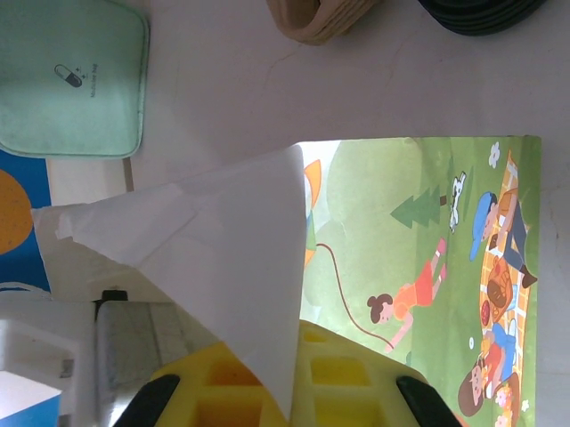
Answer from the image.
Input: What's the distance from my viewpoint to the spot at pixel (453,186) in cm? No need to be exact.
Output: 18 centimetres
Input: How far does the spot at pixel (207,243) lie from the point of view of this shot in cm? No need to be exact.
Output: 7 centimetres
Input: Let me know whether the spot at pixel (256,236) is farther from the camera than 4 centimetres.
Output: yes
Input: distance camera the spot at pixel (550,366)
In cm, please. No need to be exact.
Output: 26 centimetres
Input: Estimate depth: the spot at pixel (272,42). In cm, please. No need to be exact.
Output: 42 centimetres
Input: If you measured from the camera, how much farther would the spot at pixel (14,243) be than the spot at pixel (501,341) in cm? No need to be exact.
Output: 37 centimetres
Input: Estimate how far the spot at pixel (272,42) lies from the spot at pixel (14,243) in the physical scene. In cm, please. No need to be exact.
Output: 56 centimetres
